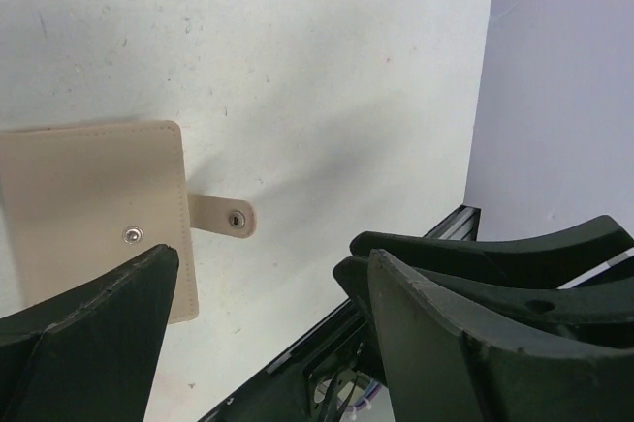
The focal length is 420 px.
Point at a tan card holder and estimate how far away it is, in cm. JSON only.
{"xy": [100, 203], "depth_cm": 19.1}
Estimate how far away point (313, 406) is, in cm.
43.2
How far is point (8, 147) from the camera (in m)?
0.174
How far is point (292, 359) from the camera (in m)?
0.391
